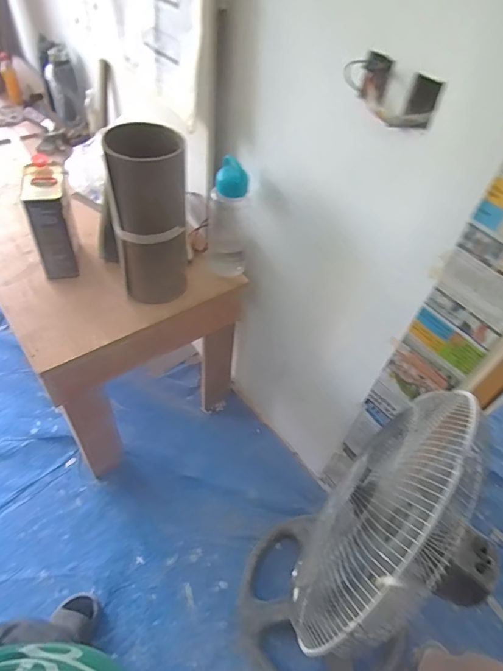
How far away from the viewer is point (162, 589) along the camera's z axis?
1.242m

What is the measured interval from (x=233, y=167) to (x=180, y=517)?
1068mm

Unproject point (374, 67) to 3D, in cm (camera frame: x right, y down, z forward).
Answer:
(20.2, -43.8, 69.4)

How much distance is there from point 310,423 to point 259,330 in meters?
0.374

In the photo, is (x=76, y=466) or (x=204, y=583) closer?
(x=204, y=583)

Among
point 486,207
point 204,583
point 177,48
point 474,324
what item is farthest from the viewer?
point 204,583

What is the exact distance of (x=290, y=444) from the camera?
1.578 metres

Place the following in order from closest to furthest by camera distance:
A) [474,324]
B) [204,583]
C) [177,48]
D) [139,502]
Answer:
[474,324], [177,48], [204,583], [139,502]

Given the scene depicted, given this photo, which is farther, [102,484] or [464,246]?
[102,484]

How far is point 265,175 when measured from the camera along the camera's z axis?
106.2cm

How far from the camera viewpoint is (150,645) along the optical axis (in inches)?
45.24

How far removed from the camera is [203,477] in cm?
145.9

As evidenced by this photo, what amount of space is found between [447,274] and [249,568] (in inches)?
40.97

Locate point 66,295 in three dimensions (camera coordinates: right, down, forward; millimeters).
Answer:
(-490, -107, 1124)

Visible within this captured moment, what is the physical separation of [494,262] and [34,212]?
3.177ft

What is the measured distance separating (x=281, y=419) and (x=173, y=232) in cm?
86.8

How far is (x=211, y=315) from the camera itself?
1178mm

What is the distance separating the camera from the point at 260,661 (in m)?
1.139

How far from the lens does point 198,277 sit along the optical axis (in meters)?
1.209

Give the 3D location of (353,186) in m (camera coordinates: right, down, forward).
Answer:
(0.253, -0.369, 1.052)

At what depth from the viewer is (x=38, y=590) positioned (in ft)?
3.971

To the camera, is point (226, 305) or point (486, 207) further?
point (226, 305)

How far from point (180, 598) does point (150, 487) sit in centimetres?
34.6
